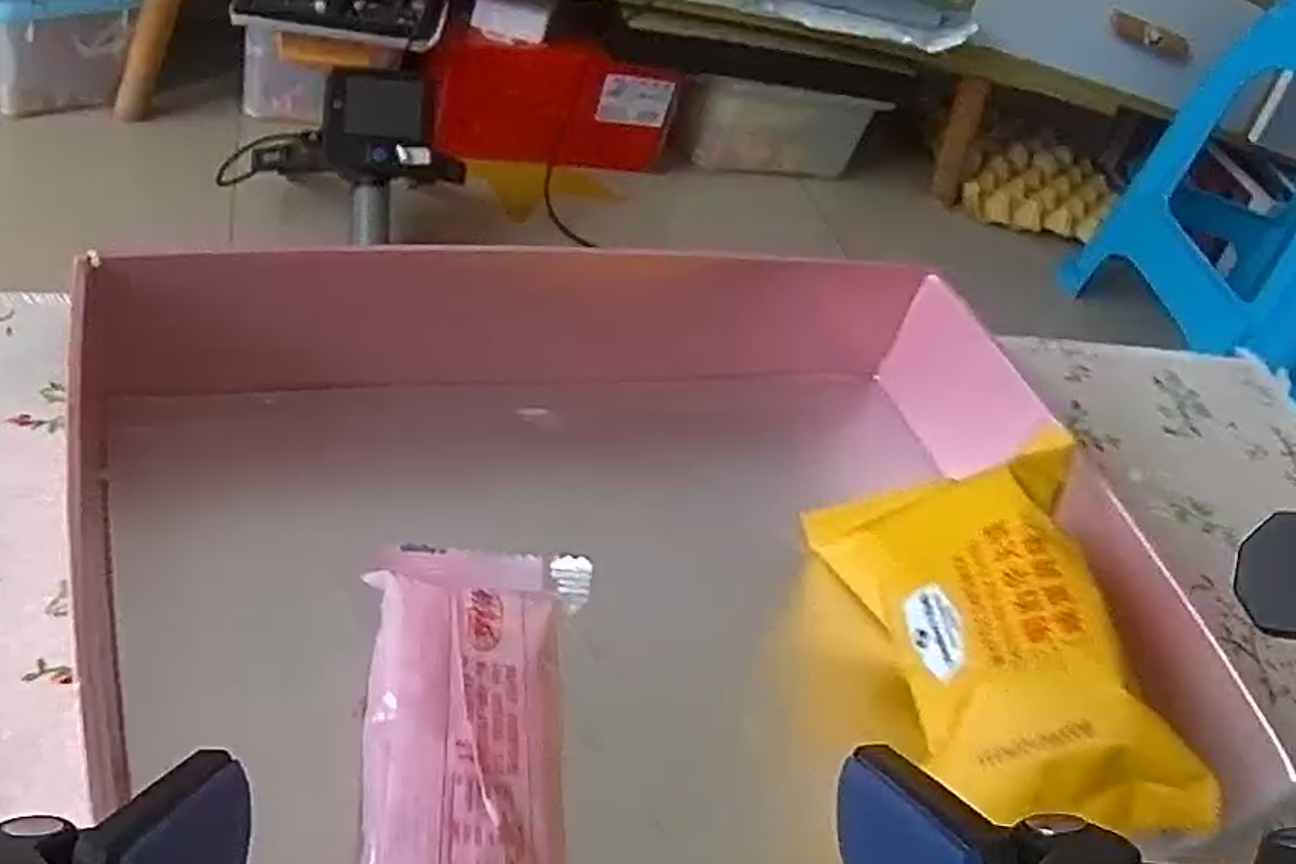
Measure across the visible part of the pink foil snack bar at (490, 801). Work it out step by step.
Real size ≈ 3.5 cm
Edge pixels: (363, 792), (562, 807)
Size in pixels = √((562 - 363)² + (807 - 792)²) = 200 px
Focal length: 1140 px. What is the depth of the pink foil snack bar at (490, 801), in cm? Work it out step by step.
Depth = focal length · real size / size in pixels = 1140 · 3.5 / 200 = 19.9 cm
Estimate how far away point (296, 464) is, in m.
0.274
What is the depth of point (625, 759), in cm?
24.0
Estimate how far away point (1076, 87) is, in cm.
108.5
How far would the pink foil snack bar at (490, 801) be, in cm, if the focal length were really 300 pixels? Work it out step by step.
Depth = focal length · real size / size in pixels = 300 · 3.5 / 200 = 5.2 cm
